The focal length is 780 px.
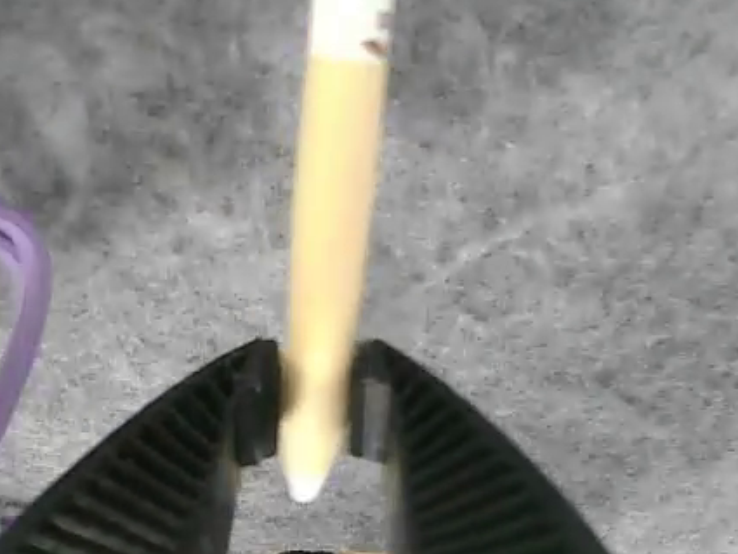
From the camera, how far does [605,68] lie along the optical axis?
146mm

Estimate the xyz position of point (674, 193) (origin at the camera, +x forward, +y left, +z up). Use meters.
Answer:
(0.166, -0.064, 0.018)

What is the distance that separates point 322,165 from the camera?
10.5 centimetres

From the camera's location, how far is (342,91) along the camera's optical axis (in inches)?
4.05

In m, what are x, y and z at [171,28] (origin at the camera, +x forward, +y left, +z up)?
(0.139, 0.036, 0.045)

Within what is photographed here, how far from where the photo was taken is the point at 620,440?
222mm

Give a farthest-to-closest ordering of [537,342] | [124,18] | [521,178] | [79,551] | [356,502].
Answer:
[356,502], [537,342], [521,178], [124,18], [79,551]

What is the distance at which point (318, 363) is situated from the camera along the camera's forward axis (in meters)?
0.12

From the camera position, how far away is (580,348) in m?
0.20

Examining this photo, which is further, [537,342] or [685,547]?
[685,547]

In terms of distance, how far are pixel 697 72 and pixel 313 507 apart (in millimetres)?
164

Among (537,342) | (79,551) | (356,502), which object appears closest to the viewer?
(79,551)

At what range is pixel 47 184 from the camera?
0.526 ft

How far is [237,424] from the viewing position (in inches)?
4.37

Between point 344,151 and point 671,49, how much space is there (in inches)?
2.98

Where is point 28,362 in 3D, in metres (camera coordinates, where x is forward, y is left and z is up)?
(0.192, 0.083, -0.021)

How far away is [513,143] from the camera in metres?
0.16

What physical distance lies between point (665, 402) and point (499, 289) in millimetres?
63

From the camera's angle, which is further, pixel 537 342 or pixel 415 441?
pixel 537 342

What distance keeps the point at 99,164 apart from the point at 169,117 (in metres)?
0.02

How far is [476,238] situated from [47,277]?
0.10 metres

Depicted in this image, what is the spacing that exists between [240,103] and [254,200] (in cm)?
2.3

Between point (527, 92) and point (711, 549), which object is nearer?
point (527, 92)
